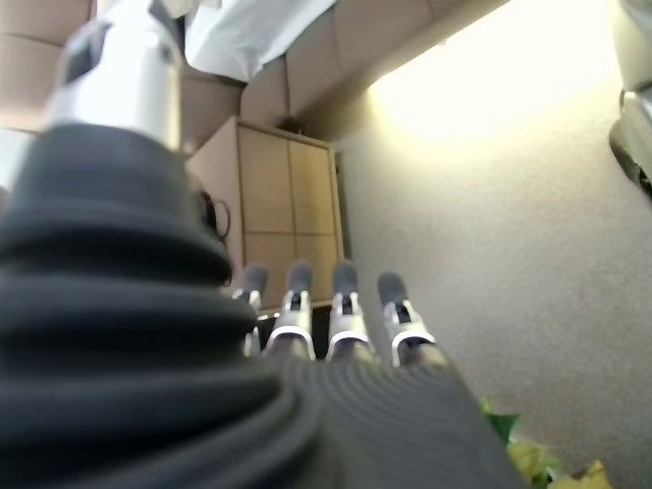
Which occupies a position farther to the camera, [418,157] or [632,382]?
[418,157]

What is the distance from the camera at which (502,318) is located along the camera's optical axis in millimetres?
646

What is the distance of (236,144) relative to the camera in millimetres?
708

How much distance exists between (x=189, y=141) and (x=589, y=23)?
3.034 feet

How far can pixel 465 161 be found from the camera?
67.0cm

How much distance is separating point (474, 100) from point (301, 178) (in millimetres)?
417

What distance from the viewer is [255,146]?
2.404ft

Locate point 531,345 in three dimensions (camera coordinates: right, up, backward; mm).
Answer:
(469, -196, -610)

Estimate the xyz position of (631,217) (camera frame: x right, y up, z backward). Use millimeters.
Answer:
(545, 51, -486)

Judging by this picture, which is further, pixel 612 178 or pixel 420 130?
pixel 420 130

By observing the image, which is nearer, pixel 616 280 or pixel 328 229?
pixel 616 280

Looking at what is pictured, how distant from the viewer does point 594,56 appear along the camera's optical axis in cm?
49.4

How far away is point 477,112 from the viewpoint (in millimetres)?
638

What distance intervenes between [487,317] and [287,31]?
2.664ft

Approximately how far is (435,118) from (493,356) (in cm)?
54.8

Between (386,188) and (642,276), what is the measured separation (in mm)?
510

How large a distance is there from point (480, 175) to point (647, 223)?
0.273 m

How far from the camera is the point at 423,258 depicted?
0.764 meters

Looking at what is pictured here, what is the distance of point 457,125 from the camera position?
0.670 m

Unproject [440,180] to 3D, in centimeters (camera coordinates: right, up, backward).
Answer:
(33.4, 15.8, -71.4)

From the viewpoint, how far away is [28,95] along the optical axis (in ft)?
2.378
